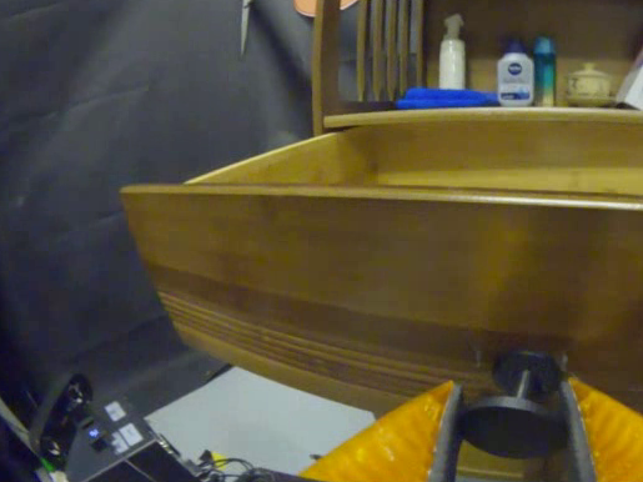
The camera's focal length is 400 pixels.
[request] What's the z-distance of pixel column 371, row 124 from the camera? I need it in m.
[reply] 0.407 m
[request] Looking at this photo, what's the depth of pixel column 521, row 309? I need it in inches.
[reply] 5.6 in
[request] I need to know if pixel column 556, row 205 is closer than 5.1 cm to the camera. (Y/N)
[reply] N
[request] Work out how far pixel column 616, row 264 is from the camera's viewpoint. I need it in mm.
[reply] 114 mm
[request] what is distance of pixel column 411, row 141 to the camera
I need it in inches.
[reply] 16.7 in
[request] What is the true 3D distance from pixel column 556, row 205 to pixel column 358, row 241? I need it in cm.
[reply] 8.2 cm
